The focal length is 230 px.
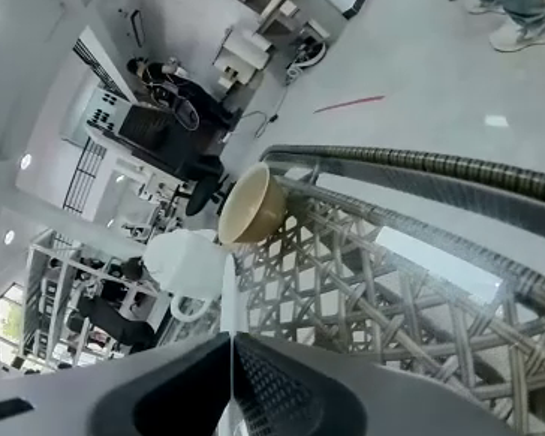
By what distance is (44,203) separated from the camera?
78.63 inches

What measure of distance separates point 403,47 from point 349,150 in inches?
64.97

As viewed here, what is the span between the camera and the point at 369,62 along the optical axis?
148.4 centimetres

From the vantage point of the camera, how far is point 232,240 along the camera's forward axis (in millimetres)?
281

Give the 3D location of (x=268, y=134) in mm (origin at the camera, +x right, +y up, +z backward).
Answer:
(-28, 964, -2535)

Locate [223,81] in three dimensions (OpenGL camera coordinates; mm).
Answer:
(-832, 2532, -3772)

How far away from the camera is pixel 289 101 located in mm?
2437

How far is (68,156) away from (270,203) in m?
9.75

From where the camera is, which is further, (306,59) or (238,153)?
(238,153)

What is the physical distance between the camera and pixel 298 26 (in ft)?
7.07

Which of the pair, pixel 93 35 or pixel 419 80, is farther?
pixel 93 35

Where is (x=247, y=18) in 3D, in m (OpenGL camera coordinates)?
(-0.255, 2.904, -2.688)

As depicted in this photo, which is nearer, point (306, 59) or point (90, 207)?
point (306, 59)

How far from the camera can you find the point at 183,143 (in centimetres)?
197.7

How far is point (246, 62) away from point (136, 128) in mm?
4717

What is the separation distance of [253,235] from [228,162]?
2.74 meters

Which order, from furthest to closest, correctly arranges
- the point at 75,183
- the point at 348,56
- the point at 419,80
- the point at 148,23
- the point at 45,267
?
the point at 75,183 > the point at 148,23 > the point at 45,267 > the point at 348,56 > the point at 419,80

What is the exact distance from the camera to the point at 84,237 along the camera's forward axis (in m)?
2.21

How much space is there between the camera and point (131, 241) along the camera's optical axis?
8.326 ft

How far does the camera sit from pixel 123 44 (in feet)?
10.72

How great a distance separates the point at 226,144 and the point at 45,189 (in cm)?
761.3

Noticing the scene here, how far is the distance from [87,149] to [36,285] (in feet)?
22.25

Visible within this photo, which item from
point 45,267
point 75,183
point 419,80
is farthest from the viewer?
point 75,183
